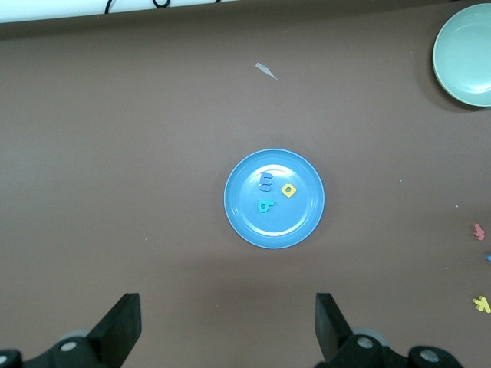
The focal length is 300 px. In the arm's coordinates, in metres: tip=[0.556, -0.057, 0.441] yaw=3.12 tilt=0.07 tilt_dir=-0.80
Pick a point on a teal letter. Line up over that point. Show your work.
Teal letter: pixel (265, 205)
Spot straight below the gripper: (255, 210)
Error right in the picture ≈ 0.021 m
Error up in the picture ≈ 0.008 m
Picture right, in the arm's axes = (cos(yaw), sin(yaw)) = (cos(3.12), sin(3.12)) = (-1.000, 0.022)
Picture up, in the arm's axes = (-sin(yaw), cos(yaw)) = (-0.022, -1.000)
Move = error right × picture right + error up × picture up = 0.021 × (-1.000, 0.022) + 0.008 × (-0.022, -1.000) = (-0.021, -0.008) m
New position = tip + move = (0.556, -0.057) + (-0.021, -0.008) = (0.535, -0.065) m
Length of the move = √((-0.021)² + (-0.008)²) = 0.022 m
Already lined up (within 0.02 m)? 0.022 ≥ 0.02, so no
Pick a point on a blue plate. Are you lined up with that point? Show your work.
Blue plate: pixel (303, 218)
Spot straight below the gripper: (255, 210)
Error right in the picture ≈ 0.096 m
Error up in the picture ≈ -0.019 m
Picture right, in the arm's axes = (cos(yaw), sin(yaw)) = (cos(3.12), sin(3.12)) = (-1.000, 0.022)
Picture up, in the arm's axes = (-sin(yaw), cos(yaw)) = (-0.022, -1.000)
Move = error right × picture right + error up × picture up = 0.096 × (-1.000, 0.022) + (-0.019) × (-0.022, -1.000) = (-0.096, 0.021) m
New position = tip + move = (0.556, -0.057) + (-0.096, 0.021) = (0.460, -0.036) m
Length of the move = √((-0.096)² + 0.021²) = 0.098 m
Lined up (within 0.02 m)? 0.098 ≥ 0.02, so no
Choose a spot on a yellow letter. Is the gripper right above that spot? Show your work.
Yellow letter: pixel (289, 191)
Spot straight below the gripper: (255, 210)
Error right in the picture ≈ 0.070 m
Error up in the picture ≈ 0.038 m
Picture right, in the arm's axes = (cos(yaw), sin(yaw)) = (cos(3.12), sin(3.12)) = (-1.000, 0.022)
Picture up, in the arm's axes = (-sin(yaw), cos(yaw)) = (-0.022, -1.000)
Move = error right × picture right + error up × picture up = 0.070 × (-1.000, 0.022) + 0.038 × (-0.022, -1.000) = (-0.071, -0.036) m
New position = tip + move = (0.556, -0.057) + (-0.071, -0.036) = (0.485, -0.093) m
Length of the move = √((-0.071)² + (-0.036)²) = 0.080 m
Lined up (within 0.02 m)? 0.080 ≥ 0.02, so no
